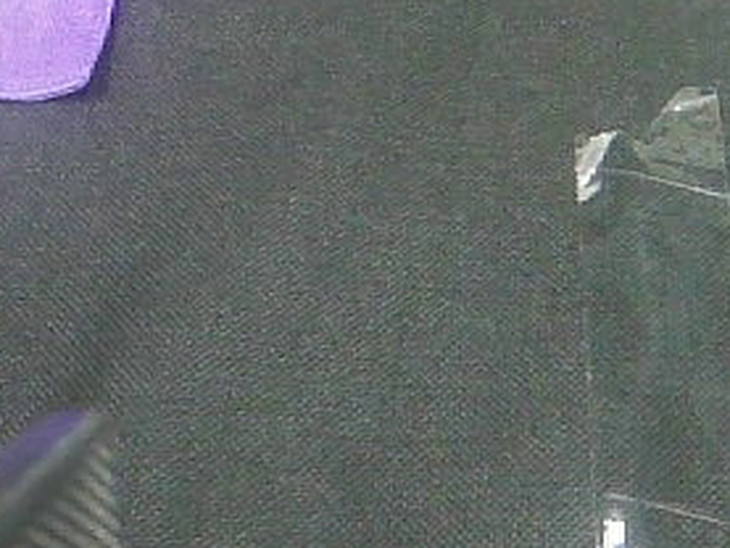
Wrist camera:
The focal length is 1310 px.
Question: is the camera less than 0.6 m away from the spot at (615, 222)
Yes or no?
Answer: Yes.

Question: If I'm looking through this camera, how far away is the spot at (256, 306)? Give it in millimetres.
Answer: Approximately 356 mm.

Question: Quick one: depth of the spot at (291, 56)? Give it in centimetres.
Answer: About 39.1 cm.

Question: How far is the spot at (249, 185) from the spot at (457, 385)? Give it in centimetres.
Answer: I get 8.4 cm.

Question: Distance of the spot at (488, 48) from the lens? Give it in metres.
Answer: The camera is 0.387 m from the spot at (488, 48).

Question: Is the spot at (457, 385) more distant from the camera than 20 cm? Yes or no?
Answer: Yes.

